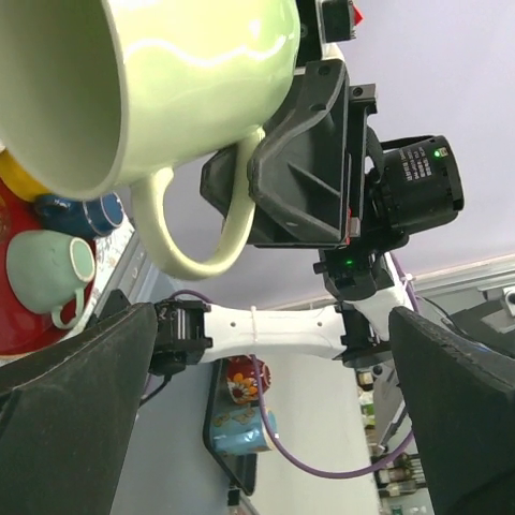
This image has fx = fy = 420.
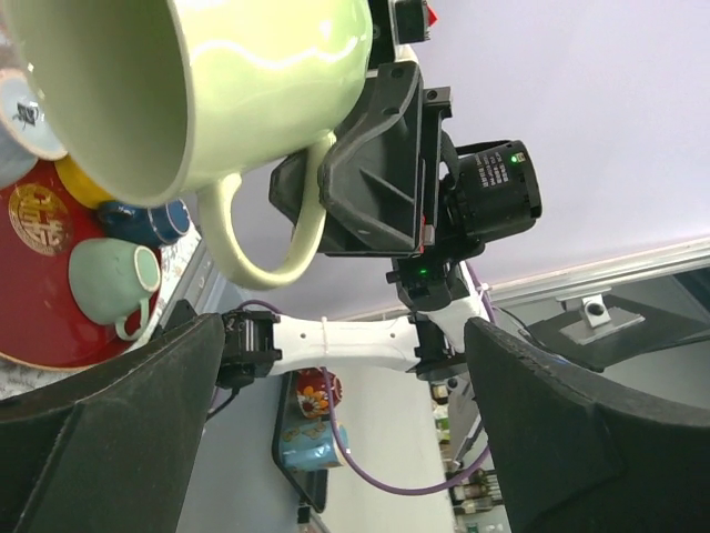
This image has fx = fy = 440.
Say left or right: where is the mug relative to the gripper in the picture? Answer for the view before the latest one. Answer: left
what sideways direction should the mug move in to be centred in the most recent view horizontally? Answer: right
